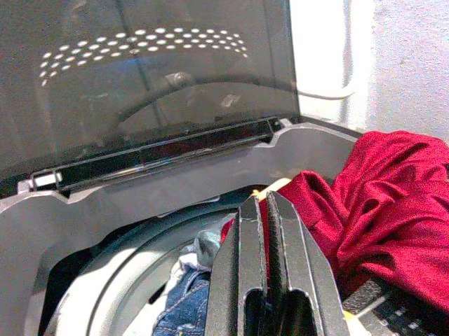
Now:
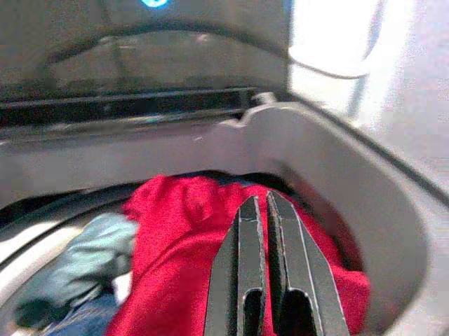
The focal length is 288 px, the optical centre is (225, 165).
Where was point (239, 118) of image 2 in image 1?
[268, 141]
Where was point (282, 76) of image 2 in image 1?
[293, 105]
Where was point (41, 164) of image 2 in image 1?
[125, 200]
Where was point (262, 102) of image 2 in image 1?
[283, 126]
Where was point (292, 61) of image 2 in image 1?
[298, 93]
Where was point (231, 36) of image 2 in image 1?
[251, 81]
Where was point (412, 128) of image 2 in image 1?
[395, 130]
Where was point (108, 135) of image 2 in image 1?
[173, 169]
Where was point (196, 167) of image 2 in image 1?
[239, 186]
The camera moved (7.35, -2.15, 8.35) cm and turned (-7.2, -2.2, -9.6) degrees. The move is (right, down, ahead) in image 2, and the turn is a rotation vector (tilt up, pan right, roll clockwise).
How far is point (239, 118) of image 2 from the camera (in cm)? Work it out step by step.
Match in image 1: (268, 141)
Lens distortion: small
With the camera's turn undone = (268, 141) rotated by (7.2, 2.2, 9.6) degrees = (287, 113)
Shift in x = 287 - 239 = 48 px
Pixels from centre = 287 - 225 = 62 px
Depth = (focal length · move right - pixels from centre · move ahead) / shift = (288 · 7.35 - 62 · 8.35) / 48 = (2116.8 - 517.7) / 48 = 1599.1 / 48 = 33.3 cm
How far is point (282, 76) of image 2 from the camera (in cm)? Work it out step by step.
Match in image 1: (293, 105)
Lens distortion: small
With the camera's turn undone = (293, 105) rotated by (7.2, 2.2, 9.6) degrees = (320, 79)
Shift in x = 320 - 282 = 38 px
Pixels from centre = 320 - 225 = 95 px
Depth = (focal length · move right - pixels from centre · move ahead) / shift = (288 · 7.35 - 95 · 8.35) / 38 = (2116.8 - 793.25) / 38 = 1323.55 / 38 = 34.8 cm
